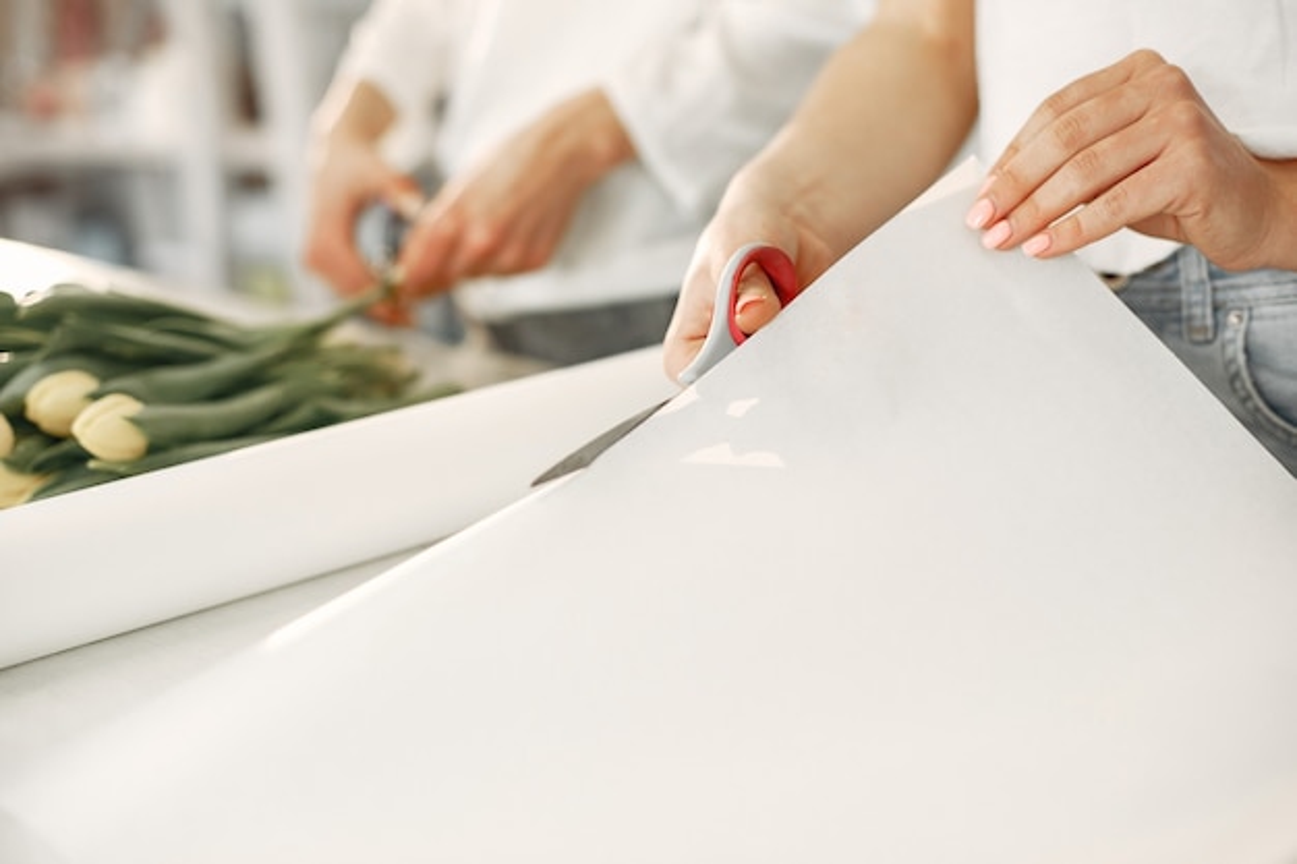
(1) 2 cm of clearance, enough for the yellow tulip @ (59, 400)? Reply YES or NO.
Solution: NO
